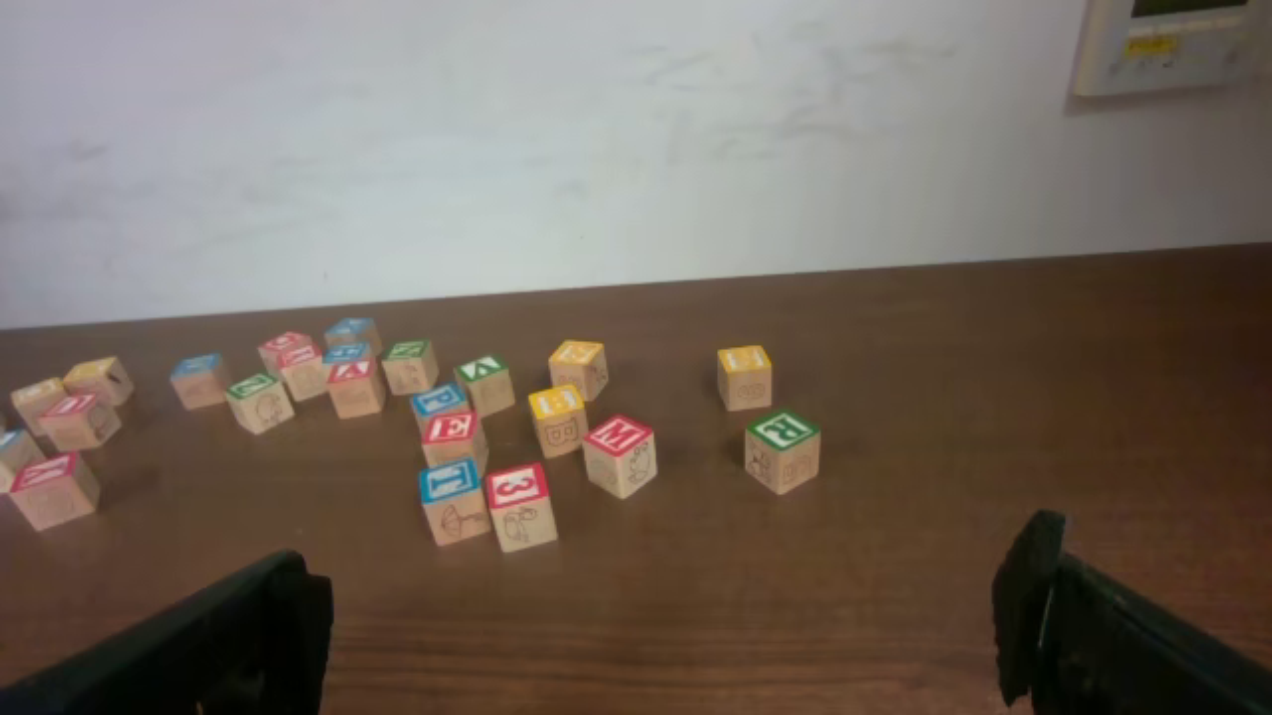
Give me the width of the block located at [784, 437], please. (in millimeters) Just the number.
38
Give me the width of the wooden cube located at [621, 457], please. (in millimeters) Just the number.
40
Depth reading at the wooden cube located at [621, 457]? (in millimeters) Just the number.
351
How far back from the lens is the block located at [784, 437]? (in millimeters) Just the number.
347
